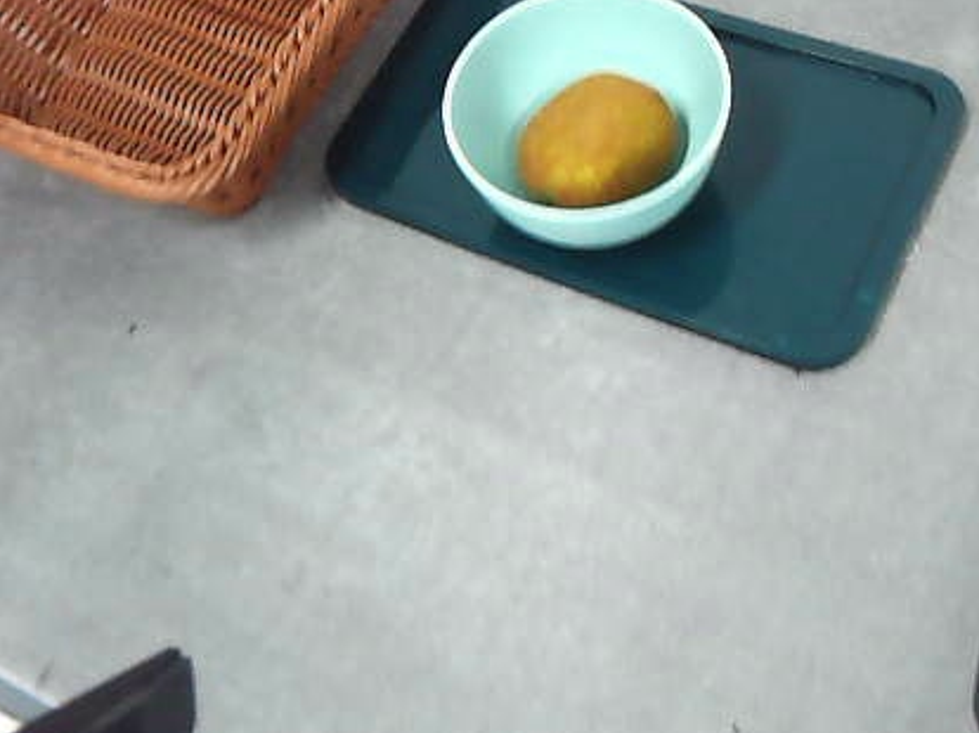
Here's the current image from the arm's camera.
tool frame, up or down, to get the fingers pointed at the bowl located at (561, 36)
It's up.
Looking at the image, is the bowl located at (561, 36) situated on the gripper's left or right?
Left, as far as I can tell.
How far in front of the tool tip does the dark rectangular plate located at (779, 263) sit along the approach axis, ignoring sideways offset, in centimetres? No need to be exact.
It's 35 centimetres.
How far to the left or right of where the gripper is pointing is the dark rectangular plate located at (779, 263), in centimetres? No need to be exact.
Close to 8 centimetres right.
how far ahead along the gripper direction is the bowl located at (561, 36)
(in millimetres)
Looks like 401 millimetres.
